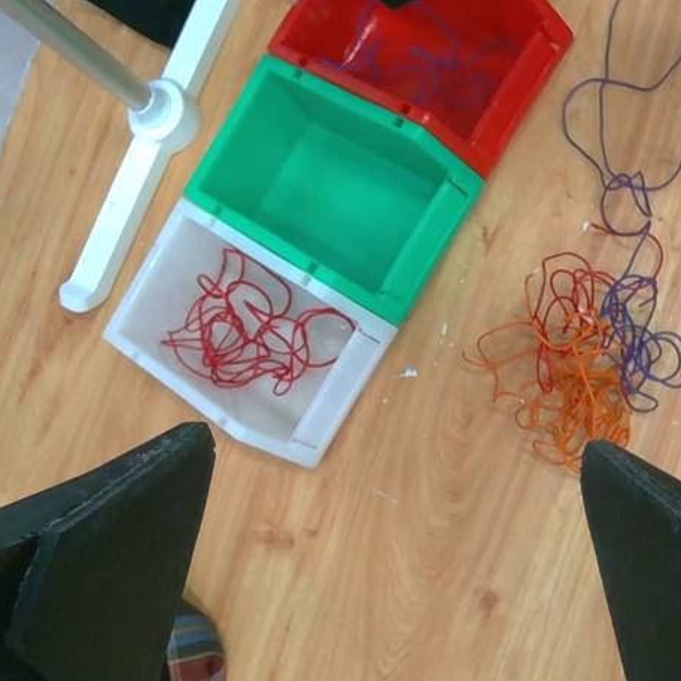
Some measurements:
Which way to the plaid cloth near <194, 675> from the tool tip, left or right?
left
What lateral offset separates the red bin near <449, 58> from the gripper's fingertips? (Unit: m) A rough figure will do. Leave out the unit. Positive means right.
+0.03
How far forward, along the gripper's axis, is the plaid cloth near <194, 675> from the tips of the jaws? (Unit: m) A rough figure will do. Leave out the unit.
0.04
